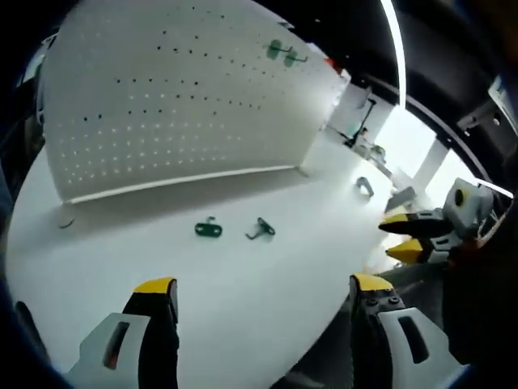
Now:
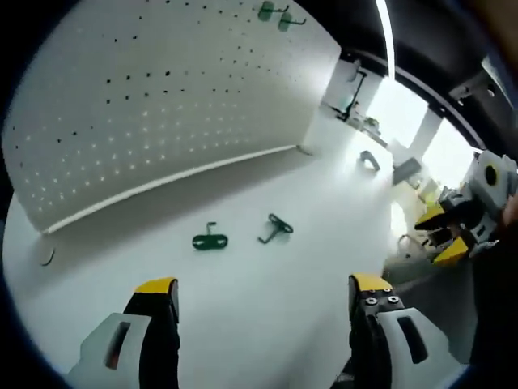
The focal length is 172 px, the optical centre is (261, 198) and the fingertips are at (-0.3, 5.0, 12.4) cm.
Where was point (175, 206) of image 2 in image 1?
[183, 201]
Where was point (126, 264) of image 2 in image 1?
[137, 239]
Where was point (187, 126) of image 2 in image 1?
[201, 137]
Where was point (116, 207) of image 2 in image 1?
[136, 194]
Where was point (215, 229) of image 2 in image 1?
[213, 222]
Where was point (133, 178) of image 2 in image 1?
[153, 174]
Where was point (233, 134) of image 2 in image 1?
[239, 148]
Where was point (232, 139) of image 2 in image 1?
[238, 153]
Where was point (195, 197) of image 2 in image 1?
[201, 196]
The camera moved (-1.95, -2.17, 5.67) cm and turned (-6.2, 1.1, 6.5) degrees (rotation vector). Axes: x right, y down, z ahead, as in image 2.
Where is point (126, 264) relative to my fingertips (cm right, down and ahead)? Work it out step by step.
In image 1: (137, 239)
Lens distortion: too large to triangulate
Depth by eye ~ 14.7 cm
Right of the camera ~ -16.0 cm
Down from the camera ~ 7.9 cm
From the fingertips = (right, down, depth) - fingertips = (-16.0, 7.9, 14.7) - (-0.3, 5.0, 12.4) = (-15.7, 2.9, 2.3) cm
Between the fingers? no
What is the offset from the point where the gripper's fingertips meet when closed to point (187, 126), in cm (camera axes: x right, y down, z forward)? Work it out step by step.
In image 1: (201, 137)
Lens distortion: too large to triangulate
Depth by eye ~ 22.9 cm
Right of the camera ~ -11.3 cm
Down from the camera ~ -11.0 cm
From the fingertips = (right, down, depth) - fingertips = (-11.3, -11.0, 22.9) - (-0.3, 5.0, 12.4) = (-11.0, -16.0, 10.5) cm
Between the fingers? no
